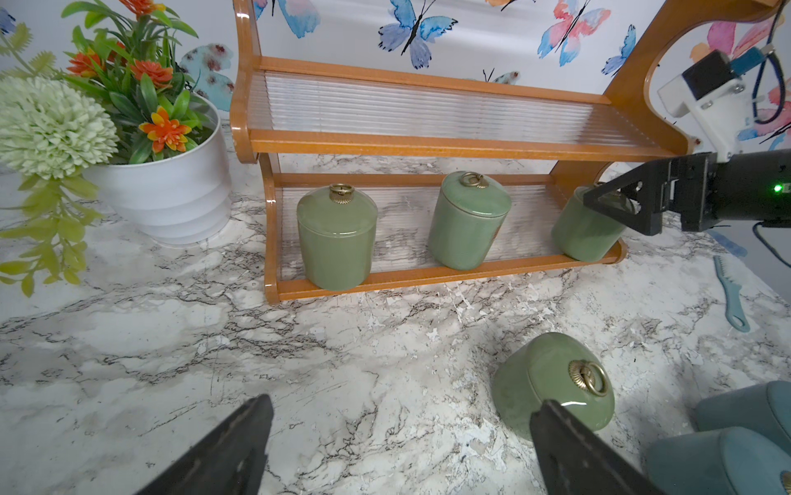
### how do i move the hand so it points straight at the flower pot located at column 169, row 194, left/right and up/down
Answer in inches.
Left 8.3 inches and up 0.7 inches.

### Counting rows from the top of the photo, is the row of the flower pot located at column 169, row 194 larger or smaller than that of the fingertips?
Smaller.

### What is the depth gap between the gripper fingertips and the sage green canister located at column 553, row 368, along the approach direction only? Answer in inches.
Approx. 3.9 inches.

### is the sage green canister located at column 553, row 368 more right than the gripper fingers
Yes.

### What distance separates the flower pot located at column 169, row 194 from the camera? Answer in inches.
Approx. 10.0 inches.

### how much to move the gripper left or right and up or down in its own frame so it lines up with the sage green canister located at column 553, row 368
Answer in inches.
Right 4.9 inches and down 3.7 inches.

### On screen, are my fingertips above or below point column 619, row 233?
Below.

